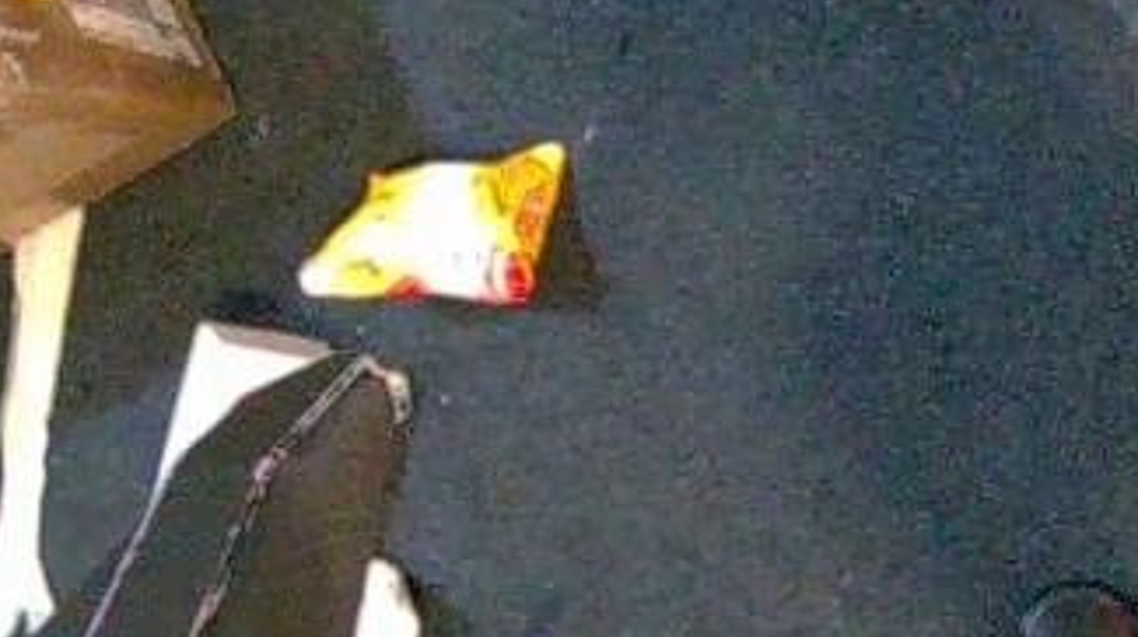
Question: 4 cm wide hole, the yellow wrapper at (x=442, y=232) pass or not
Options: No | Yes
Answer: No

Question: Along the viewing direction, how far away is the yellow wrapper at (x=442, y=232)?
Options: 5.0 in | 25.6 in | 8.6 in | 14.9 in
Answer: 25.6 in

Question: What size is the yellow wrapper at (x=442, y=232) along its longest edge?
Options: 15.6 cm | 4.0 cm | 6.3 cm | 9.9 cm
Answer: 9.9 cm

